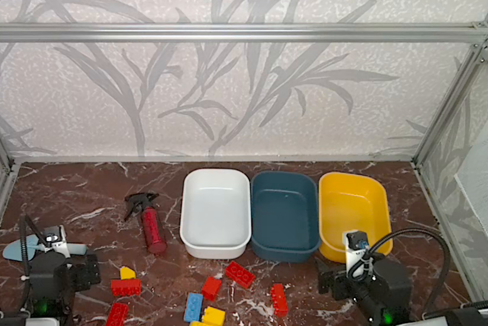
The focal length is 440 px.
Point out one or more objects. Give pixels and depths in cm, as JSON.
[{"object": "yellow square brick", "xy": [211, 315], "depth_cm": 90.7}, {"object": "red brick", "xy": [278, 295], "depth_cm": 93.7}, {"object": "red brick", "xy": [233, 271], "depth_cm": 98.4}]
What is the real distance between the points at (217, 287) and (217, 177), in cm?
28.9
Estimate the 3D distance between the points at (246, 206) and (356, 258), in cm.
30.2
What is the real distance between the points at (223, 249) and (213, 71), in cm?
43.3
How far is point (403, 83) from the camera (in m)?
1.096
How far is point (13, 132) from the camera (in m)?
1.193
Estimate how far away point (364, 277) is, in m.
0.834
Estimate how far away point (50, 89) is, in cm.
109.6
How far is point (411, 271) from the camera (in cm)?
100.3
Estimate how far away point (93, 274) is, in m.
0.888
